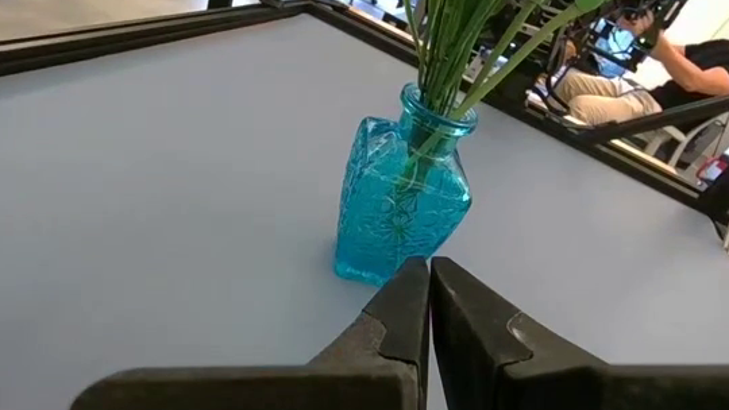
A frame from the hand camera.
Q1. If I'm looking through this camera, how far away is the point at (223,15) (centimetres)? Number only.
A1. 55.5

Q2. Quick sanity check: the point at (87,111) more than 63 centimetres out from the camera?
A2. nope

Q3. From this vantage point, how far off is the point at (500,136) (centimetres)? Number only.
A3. 60.7

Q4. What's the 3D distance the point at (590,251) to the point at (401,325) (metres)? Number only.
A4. 0.434

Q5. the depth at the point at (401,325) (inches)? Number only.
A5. 2.7

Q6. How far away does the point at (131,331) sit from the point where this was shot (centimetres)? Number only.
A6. 21.5

